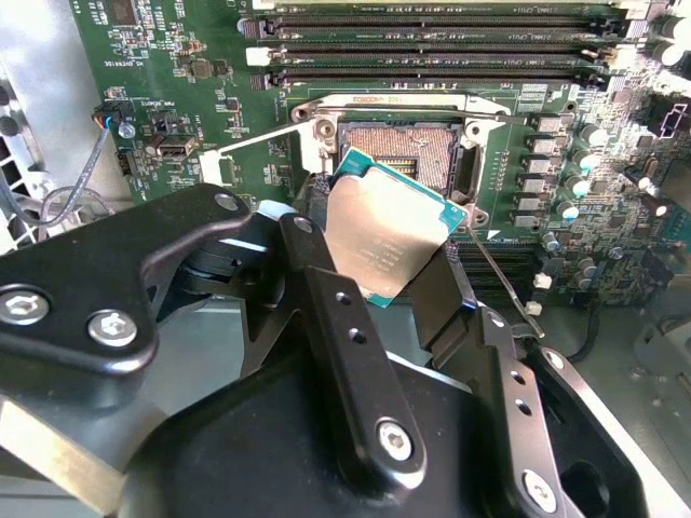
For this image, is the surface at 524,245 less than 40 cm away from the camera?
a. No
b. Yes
b
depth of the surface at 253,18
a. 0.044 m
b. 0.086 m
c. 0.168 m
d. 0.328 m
c
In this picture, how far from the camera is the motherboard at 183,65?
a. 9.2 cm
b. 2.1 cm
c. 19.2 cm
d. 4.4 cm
c
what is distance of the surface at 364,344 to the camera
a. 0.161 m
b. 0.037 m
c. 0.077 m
c
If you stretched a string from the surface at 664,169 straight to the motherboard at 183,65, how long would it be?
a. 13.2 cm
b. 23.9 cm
b
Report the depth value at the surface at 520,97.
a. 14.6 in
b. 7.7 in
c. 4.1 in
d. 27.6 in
b
